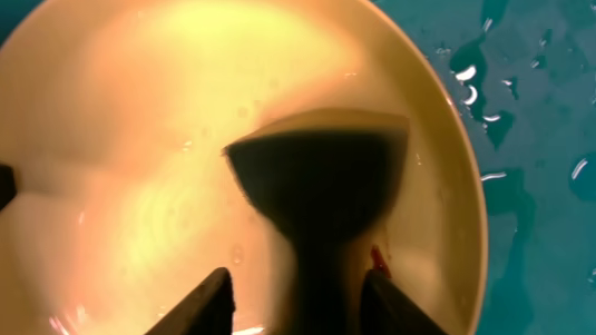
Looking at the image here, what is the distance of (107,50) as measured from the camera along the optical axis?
13.4 cm

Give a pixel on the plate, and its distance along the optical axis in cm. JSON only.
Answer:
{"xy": [133, 102], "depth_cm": 13.9}

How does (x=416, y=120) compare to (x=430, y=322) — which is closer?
(x=430, y=322)

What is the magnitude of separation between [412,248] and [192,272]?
82 mm

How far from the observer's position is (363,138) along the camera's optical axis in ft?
0.391

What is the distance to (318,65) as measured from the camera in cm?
12.3

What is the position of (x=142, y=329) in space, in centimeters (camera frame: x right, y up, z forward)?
(-6.3, -6.6, 14.6)

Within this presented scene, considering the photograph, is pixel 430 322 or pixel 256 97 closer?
pixel 430 322

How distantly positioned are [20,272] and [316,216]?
0.414 feet

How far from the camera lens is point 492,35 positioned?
0.117 metres

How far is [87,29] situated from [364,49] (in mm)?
102

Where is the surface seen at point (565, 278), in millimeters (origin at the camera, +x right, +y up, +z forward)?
(87, -36, 118)

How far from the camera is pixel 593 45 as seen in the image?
0.112 metres

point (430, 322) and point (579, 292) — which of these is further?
point (579, 292)

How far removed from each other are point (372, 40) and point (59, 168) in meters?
0.131

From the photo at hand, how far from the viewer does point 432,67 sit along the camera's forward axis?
0.122m

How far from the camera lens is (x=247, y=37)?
0.128 metres

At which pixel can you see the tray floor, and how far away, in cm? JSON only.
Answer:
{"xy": [545, 125], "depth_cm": 11.6}

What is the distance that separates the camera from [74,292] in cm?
15.0
